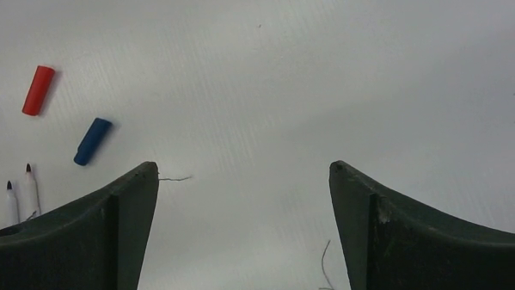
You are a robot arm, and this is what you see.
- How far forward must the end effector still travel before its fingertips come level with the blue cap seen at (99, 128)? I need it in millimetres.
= 86
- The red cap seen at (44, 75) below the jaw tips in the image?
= no
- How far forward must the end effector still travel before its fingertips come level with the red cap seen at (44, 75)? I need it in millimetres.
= 122
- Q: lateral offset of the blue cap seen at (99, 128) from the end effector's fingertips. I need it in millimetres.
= left 113
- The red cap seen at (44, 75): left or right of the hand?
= left
